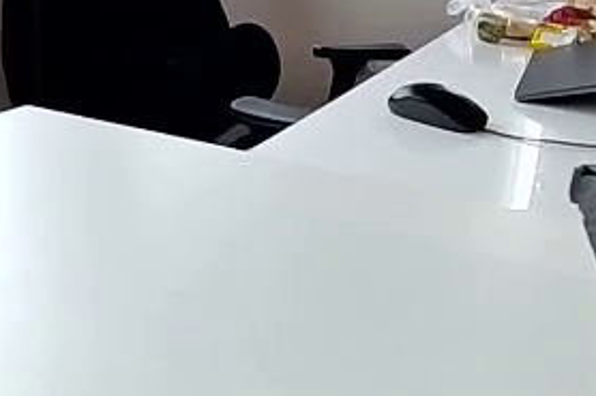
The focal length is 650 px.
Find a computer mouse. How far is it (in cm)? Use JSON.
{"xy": [436, 110], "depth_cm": 64.7}
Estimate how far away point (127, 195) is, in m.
0.45
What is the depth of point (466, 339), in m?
0.32
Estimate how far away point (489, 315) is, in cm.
33.8
